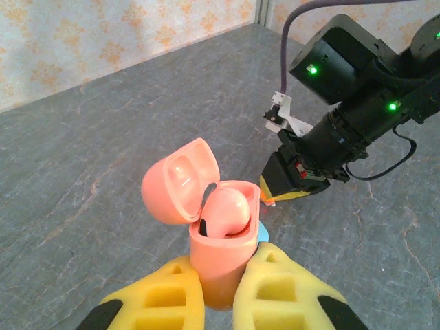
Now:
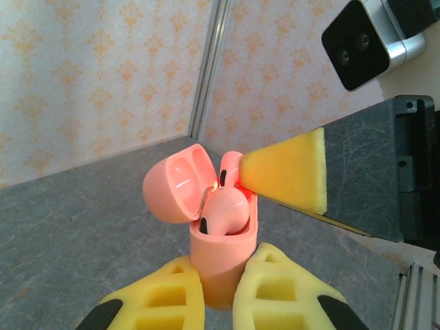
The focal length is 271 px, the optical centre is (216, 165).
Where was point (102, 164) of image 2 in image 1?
[169, 56]
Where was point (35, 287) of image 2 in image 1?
[128, 156]
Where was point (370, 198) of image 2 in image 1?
out of view
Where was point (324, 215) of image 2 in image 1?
moved
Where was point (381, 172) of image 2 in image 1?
out of view
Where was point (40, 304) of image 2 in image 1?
[135, 169]
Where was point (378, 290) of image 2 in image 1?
out of view
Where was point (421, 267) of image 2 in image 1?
out of view
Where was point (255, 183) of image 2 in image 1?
moved
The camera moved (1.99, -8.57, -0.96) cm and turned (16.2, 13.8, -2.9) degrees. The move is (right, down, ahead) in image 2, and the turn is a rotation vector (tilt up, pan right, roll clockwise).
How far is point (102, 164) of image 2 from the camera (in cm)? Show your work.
Match in image 1: (169, 56)
Lens distortion: small
With the camera's turn undone = (169, 56) rotated by (-16.2, -13.8, 2.9) degrees = (107, 130)
Shift in y = 130 - 164 = -34 px
Pixels from centre = 130 - 165 = -35 px
Depth = (focal length * move down - pixels from centre * move ahead) / shift = (271 * (-8.57) - (-35) * (-0.96)) / (-34) = (-2322.47 - 33.6) / (-34) = -2356.07 / (-34) = 69.3 cm
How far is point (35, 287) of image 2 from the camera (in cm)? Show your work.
Match in image 1: (128, 156)
Lens distortion: small
With the camera's turn undone = (128, 156) rotated by (-16.2, -13.8, 2.9) degrees = (42, 231)
Shift in y = 231 - 287 = -56 px
Pixels from centre = 231 - 165 = 66 px
Depth = (focal length * move down - pixels from centre * move ahead) / shift = (271 * (-8.57) - 66 * (-0.96)) / (-56) = (-2322.47 - (-63.36)) / (-56) = -2259.11 / (-56) = 40.3 cm
